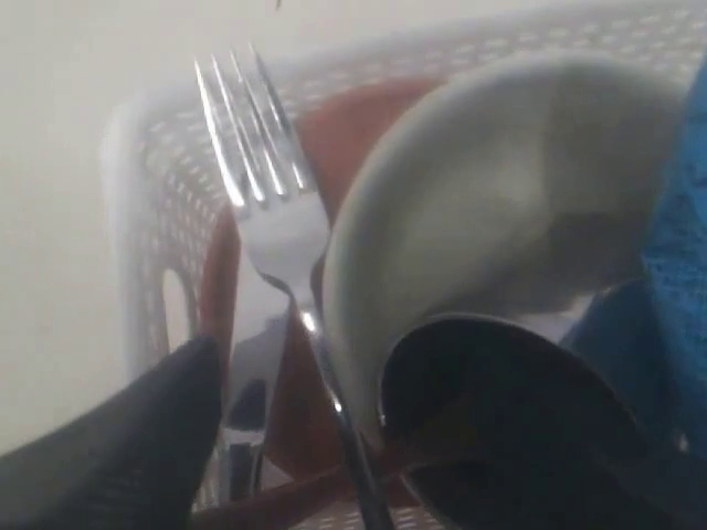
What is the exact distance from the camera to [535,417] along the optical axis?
88mm

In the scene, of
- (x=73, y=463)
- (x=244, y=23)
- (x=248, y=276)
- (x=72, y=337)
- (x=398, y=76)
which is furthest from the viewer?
(x=244, y=23)

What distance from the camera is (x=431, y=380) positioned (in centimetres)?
12.7

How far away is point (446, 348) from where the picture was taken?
12.4cm

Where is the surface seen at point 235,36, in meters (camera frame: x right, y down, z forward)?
(-0.061, -0.106, 0.286)

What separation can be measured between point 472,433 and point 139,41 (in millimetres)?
263

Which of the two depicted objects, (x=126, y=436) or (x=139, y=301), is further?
(x=139, y=301)

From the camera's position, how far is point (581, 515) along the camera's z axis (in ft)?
0.234

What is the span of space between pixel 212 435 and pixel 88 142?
209 mm

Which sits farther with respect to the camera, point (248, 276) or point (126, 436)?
point (248, 276)

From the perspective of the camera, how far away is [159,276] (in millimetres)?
164

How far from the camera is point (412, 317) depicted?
150mm

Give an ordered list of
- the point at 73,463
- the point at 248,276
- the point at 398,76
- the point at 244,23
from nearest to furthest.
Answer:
the point at 73,463
the point at 248,276
the point at 398,76
the point at 244,23

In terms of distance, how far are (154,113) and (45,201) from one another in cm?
12.9

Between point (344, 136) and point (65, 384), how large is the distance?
0.168m

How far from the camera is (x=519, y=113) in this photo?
0.154 m

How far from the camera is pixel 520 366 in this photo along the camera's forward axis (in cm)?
10.1

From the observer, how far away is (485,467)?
0.365ft

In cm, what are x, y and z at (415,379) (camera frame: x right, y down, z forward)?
(1.5, 3.3, 12.8)

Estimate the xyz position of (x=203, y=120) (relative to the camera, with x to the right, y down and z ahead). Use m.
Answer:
(-0.047, -0.038, 0.174)
